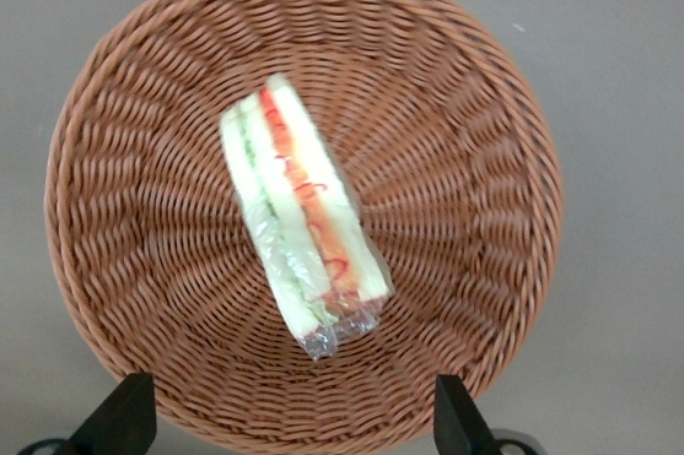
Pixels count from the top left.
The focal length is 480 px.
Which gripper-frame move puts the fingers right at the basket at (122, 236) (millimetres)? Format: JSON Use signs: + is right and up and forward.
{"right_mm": -123, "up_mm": 24, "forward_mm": 148}
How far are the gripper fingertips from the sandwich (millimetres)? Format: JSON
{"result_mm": 78}
